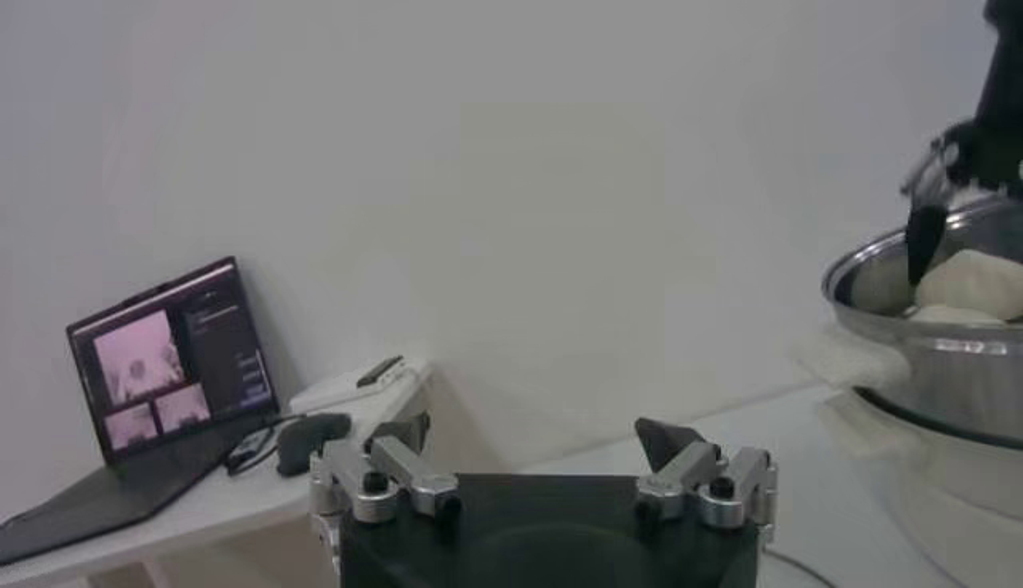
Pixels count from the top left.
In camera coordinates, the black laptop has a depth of 83.8 cm.
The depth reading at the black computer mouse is 54.4 cm.
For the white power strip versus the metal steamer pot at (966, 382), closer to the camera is the metal steamer pot.
